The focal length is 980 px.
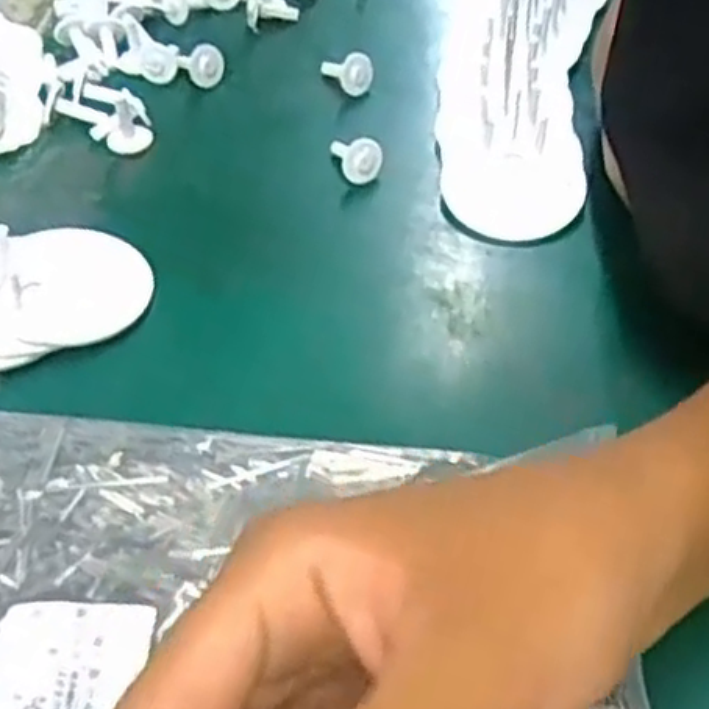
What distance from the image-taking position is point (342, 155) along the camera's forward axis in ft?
1.47

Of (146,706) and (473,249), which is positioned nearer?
(146,706)

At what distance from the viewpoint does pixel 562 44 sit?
1.663 ft

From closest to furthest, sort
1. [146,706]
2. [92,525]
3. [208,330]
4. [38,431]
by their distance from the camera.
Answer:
1. [146,706]
2. [92,525]
3. [38,431]
4. [208,330]

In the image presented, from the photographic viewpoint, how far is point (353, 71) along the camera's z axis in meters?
0.48

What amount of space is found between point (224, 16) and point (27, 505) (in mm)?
314

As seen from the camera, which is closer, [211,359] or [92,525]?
[92,525]

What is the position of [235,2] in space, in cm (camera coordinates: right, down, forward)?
(-6.5, -19.3, 53.3)

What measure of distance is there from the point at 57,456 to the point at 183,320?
7.7 centimetres

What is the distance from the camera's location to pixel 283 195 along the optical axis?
44.1 cm

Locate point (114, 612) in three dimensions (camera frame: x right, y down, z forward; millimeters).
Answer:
(-62, 67, 267)

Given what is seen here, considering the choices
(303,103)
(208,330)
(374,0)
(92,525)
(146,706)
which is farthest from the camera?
(374,0)

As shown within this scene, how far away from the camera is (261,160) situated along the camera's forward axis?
45.7 centimetres

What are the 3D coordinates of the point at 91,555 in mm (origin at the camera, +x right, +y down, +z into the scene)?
(-76, 58, 297)

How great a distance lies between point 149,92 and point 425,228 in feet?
0.52

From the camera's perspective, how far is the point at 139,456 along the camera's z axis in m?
0.34

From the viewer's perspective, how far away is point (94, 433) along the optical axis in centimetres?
34.8

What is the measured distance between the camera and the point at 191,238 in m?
0.42

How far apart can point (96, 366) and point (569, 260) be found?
19.3 cm

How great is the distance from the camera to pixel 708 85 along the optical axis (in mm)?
309

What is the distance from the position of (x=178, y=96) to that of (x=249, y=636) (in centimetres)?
35.9

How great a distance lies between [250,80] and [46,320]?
0.19 meters

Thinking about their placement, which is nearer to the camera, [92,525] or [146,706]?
[146,706]
